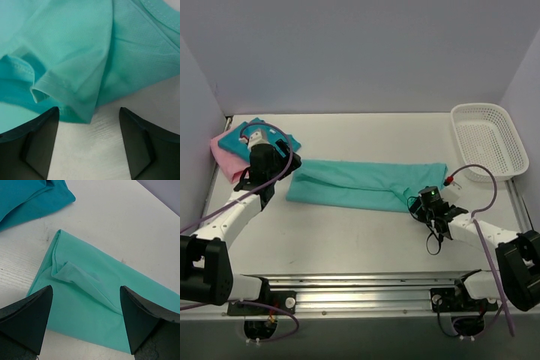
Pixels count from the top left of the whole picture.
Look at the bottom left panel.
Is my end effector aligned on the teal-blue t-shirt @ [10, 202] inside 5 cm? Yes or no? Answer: No
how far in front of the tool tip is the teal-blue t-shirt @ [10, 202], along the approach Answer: About 13.1 cm
